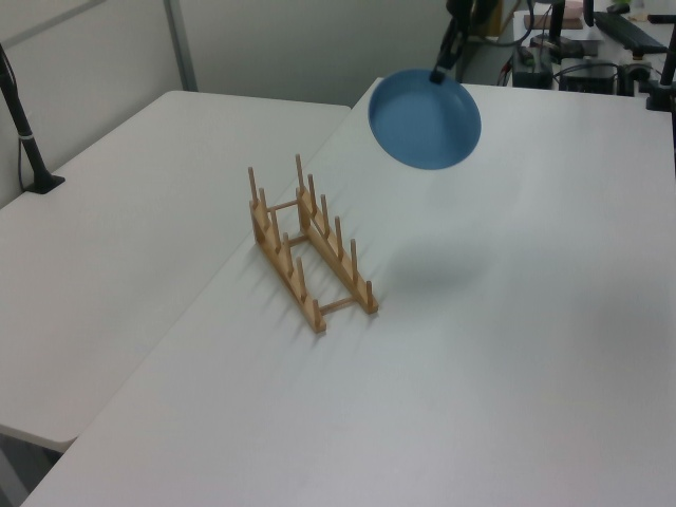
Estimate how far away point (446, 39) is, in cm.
105.9
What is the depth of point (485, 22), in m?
1.022
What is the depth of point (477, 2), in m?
0.989
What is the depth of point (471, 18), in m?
1.006
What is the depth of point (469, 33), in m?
1.045
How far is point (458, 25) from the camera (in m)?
1.019
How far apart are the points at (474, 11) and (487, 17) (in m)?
0.029
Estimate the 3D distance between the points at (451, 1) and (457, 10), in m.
0.019
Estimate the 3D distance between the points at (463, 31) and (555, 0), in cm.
18.2
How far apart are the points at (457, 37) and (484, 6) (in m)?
0.060
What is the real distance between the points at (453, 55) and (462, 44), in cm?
4.2
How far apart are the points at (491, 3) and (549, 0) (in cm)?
13.8
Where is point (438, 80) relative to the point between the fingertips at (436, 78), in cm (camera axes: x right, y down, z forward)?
0.2, 0.7, -1.3
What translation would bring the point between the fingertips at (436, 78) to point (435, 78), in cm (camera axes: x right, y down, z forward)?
-0.4, 0.4, -1.5
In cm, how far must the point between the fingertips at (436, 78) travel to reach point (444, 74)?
2.1
